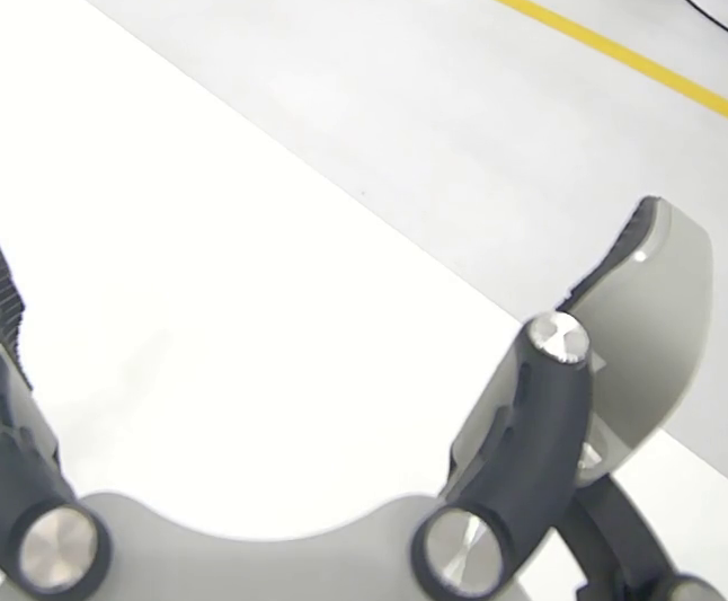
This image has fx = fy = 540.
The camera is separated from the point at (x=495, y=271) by 118 cm.
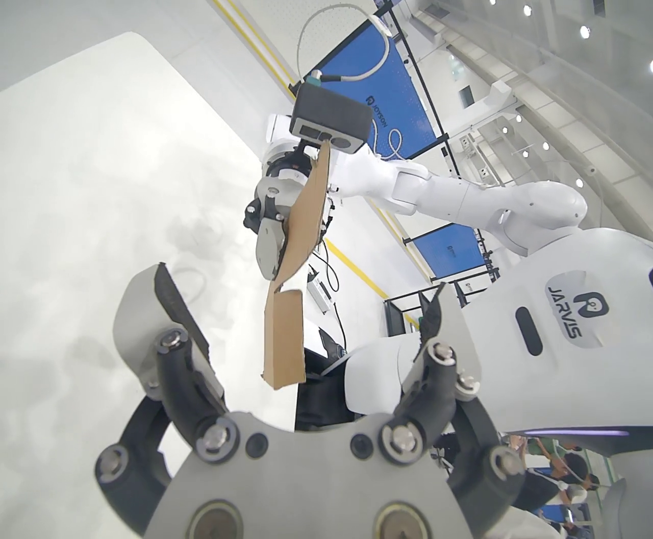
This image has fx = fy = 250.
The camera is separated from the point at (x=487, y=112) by 426 cm.
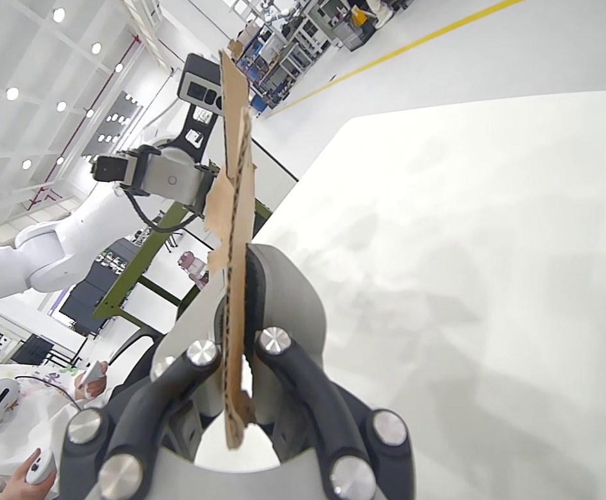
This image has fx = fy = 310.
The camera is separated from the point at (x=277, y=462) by 27 cm.
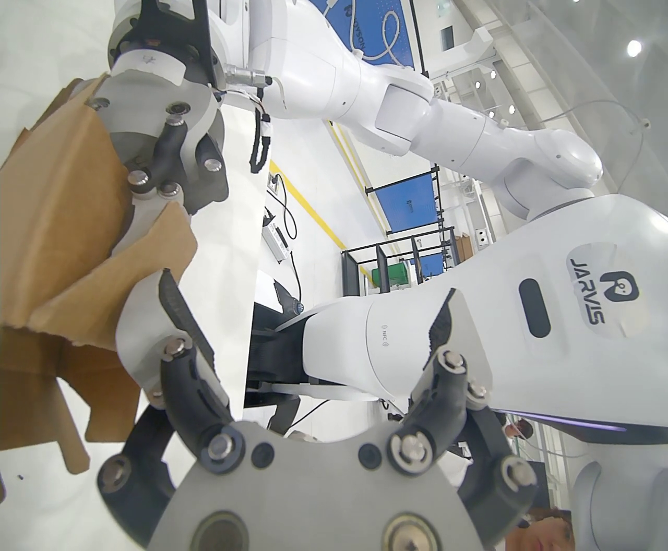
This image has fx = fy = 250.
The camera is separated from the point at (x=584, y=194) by 33 cm.
